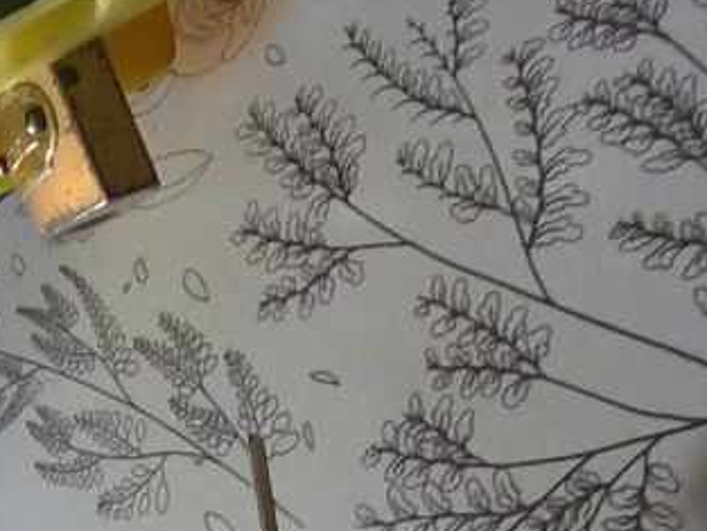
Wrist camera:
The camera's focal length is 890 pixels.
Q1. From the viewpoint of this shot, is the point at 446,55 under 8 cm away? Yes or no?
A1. no

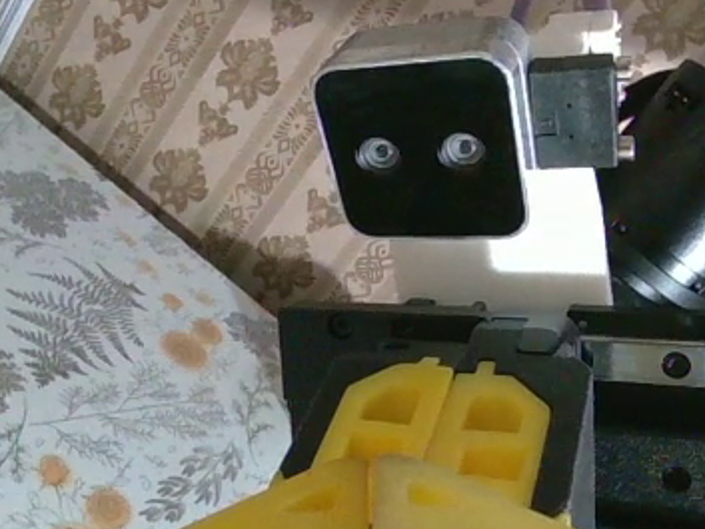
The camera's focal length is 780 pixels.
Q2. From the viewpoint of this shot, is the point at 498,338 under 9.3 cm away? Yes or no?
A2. no

